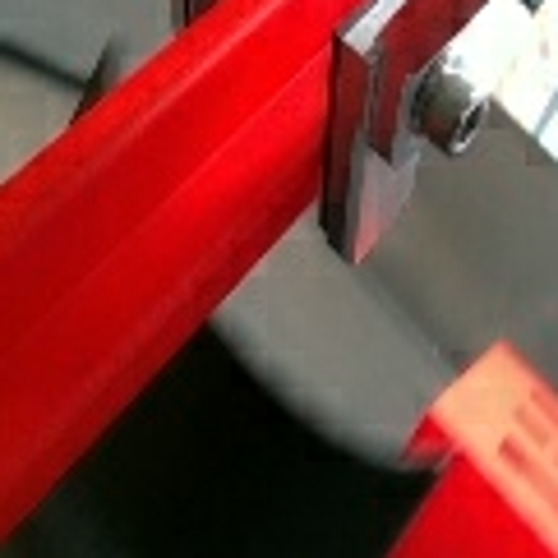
I want to know how far the spot at pixel 214,334 is from the spot at pixel 551,117. Report lengths in centimetres. Answer in JSON. Answer: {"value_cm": 53.9}
I want to know how far the spot at pixel 16,149 is from the spot at pixel 528,89. Report lengths in centimetres. Answer in JSON. Answer: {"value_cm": 46.3}
I want to know how far the spot at pixel 94,380 is from the spot at pixel 403,523. Report lengths in centimetres. Answer in JSON. Answer: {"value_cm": 7.2}
Please identify which of the spot at pixel 16,149 and the spot at pixel 200,366 is nearest the camera. Answer in JSON. Answer: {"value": "spot at pixel 200,366"}
What depth would a depth sensor at the camera report for the spot at pixel 94,380? Report lengths in centimetres. Answer in JSON. Answer: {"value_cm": 10.8}
Give me the range from the camera to the spot at pixel 528,89. Report lengths in centimetres. Answer in JSON. Answer: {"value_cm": 62.4}
Estimate the distance from the camera to the spot at pixel 214,334. Report lengths in centimetres. Answer in JSON. Answer: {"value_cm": 17.0}
